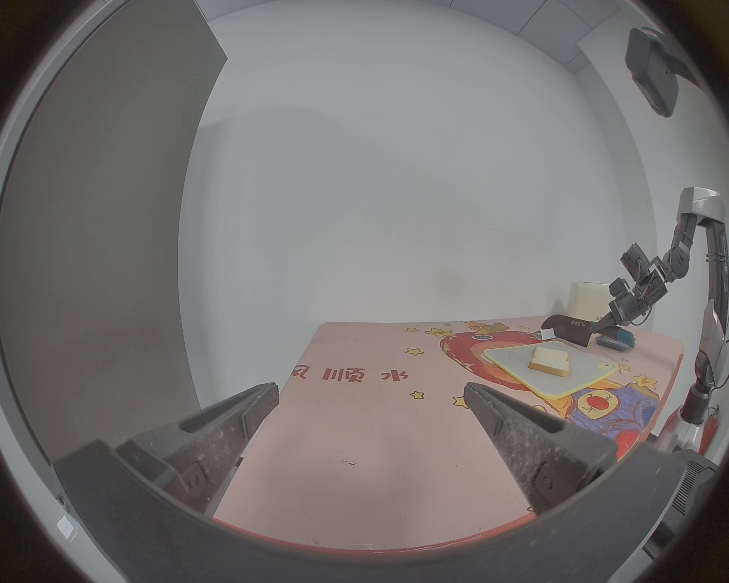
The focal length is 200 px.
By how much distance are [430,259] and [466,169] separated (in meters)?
0.380

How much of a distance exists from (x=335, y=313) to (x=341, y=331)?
94 millimetres

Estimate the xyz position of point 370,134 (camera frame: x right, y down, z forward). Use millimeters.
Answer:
(16, -540, 581)

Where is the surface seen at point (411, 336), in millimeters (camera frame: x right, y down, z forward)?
(119, 120, 509)

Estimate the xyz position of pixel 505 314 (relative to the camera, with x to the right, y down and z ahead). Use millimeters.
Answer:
(544, 92, 672)

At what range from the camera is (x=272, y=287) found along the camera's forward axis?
1.978 feet

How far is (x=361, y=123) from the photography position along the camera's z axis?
57.4 cm

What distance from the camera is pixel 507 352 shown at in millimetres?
362

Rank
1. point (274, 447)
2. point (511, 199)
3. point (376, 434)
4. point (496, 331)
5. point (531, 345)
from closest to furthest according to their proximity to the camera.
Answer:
point (274, 447) < point (376, 434) < point (531, 345) < point (496, 331) < point (511, 199)

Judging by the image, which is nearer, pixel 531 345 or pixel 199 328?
pixel 531 345

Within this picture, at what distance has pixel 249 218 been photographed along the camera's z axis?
22.69 inches

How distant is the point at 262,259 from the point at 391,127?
0.643 m

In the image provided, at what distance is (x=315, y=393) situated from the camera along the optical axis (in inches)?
9.91

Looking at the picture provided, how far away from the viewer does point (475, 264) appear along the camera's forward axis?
64.7cm

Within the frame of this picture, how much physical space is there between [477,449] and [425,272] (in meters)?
0.543

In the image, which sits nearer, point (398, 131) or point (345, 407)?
point (345, 407)

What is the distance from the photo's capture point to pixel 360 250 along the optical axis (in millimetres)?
616

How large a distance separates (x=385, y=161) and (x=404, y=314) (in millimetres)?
518

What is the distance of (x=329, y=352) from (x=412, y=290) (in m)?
0.356

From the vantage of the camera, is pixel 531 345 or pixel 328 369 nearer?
pixel 328 369

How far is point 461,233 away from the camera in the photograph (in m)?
0.635

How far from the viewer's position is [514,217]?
2.111 ft

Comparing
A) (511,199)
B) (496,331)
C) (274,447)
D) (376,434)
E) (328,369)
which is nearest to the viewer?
(274,447)
